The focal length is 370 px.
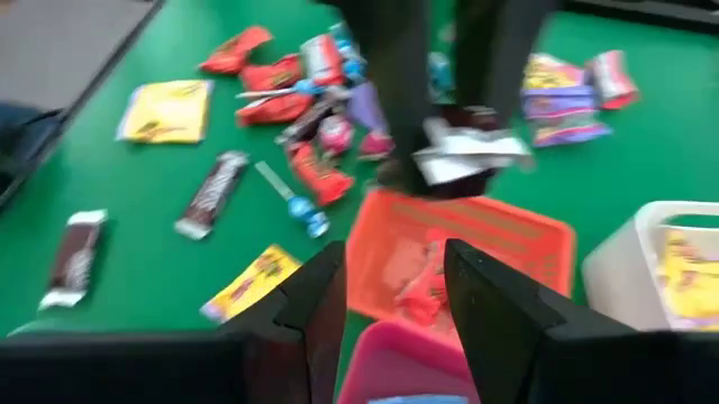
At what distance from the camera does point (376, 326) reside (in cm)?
22.4

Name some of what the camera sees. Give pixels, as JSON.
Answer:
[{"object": "orange bin", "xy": [472, 242]}]

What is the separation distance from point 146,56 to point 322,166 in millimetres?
267

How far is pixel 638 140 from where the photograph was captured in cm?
37.9

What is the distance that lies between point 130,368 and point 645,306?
0.293 m

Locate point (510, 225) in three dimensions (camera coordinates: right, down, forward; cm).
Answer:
(11.9, 1.9, 28.4)

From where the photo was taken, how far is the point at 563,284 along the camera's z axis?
0.814 feet

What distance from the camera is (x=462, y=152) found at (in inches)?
3.09

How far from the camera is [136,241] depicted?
314 mm

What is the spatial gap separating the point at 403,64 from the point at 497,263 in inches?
2.05

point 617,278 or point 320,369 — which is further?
point 617,278

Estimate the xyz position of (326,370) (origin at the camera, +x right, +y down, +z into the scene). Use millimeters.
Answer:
(-7, 36, 78)

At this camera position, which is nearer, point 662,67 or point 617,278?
point 617,278

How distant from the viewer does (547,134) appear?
0.366 m

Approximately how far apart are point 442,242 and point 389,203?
55mm

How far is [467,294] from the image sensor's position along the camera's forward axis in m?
0.087

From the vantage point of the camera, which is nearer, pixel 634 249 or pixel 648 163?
pixel 634 249

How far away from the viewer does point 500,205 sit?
27.5 cm
